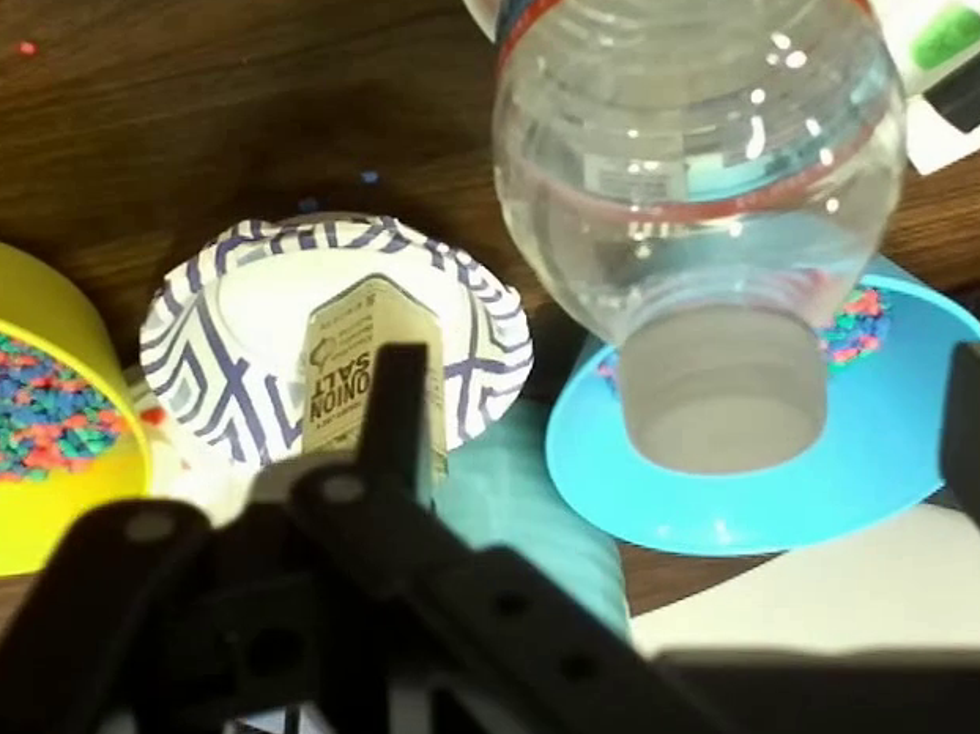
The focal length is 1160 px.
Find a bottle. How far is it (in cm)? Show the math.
Position in the image: (701, 100)
Opposite edges: (495, 148), (879, 35)
Apparent span = sqrt((879 - 495)^2 + (148 - 35)^2) = 400 px
Real span ≈ 5.9 cm
Depth = focal length * real span / apparent span = 1160 * 5.9 / 400 = 17.1 cm
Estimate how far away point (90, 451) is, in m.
0.492
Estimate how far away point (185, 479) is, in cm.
54.9
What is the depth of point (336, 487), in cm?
11.8
